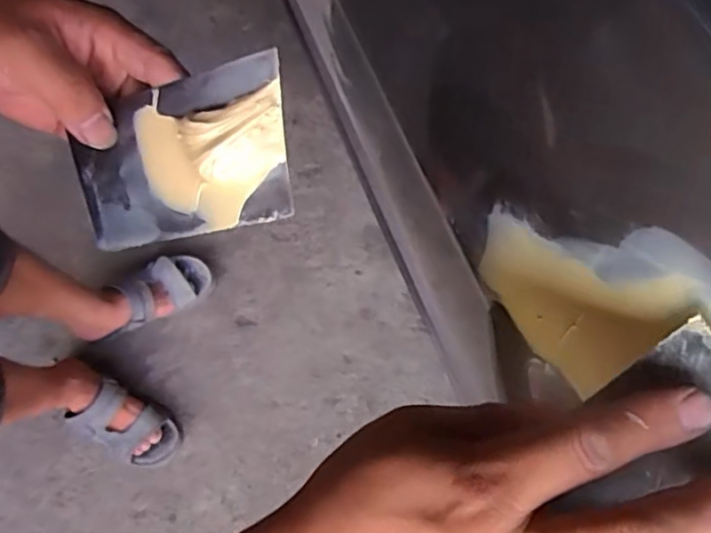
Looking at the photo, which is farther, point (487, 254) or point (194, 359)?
point (194, 359)

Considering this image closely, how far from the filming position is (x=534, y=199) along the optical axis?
28.4 centimetres

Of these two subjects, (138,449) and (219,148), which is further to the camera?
(138,449)

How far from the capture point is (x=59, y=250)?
1.28 metres

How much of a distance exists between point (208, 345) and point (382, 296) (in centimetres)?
33.1

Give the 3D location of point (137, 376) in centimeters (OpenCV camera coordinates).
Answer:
(-39.3, 19.7, 113.8)

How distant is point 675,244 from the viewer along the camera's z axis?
0.759 feet

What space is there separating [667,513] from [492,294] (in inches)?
6.42

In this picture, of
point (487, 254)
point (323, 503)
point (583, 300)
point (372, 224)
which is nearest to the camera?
point (323, 503)

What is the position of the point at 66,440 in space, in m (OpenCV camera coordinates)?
(-0.506, 0.304, 1.106)

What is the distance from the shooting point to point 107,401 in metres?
1.07

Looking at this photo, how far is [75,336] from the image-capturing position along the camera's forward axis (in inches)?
44.32

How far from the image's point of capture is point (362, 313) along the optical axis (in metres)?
1.18

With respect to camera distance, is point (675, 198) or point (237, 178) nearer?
point (675, 198)

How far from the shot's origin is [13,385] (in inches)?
34.94

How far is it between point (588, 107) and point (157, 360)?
1019 millimetres

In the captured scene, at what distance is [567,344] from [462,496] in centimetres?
11.3

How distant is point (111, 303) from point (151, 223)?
78.5 centimetres

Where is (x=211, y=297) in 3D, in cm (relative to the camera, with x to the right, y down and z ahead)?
(-26.6, 5.7, 117.2)

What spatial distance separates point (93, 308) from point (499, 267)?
2.858 ft

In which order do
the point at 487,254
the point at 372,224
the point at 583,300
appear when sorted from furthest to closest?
the point at 372,224 > the point at 487,254 > the point at 583,300

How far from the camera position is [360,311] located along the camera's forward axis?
46.46 inches

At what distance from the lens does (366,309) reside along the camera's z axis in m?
1.18
